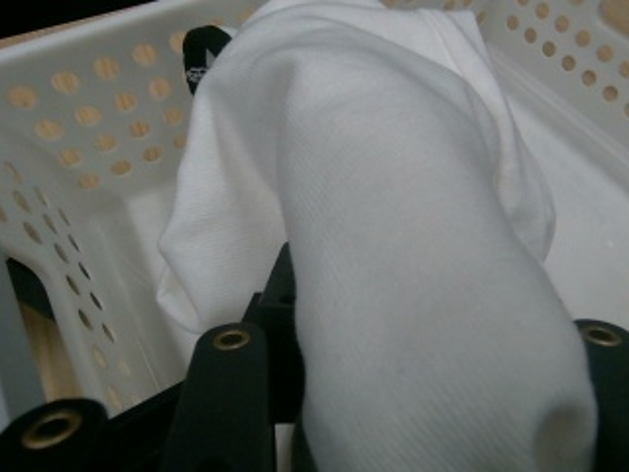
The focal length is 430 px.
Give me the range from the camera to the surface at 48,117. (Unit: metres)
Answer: 0.173 metres.
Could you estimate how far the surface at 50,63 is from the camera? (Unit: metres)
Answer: 0.160 metres.
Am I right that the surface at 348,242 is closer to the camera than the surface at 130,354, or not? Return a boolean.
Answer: True
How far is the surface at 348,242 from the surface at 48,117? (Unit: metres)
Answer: 0.157 metres.
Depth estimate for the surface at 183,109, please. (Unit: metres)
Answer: 0.200 metres.
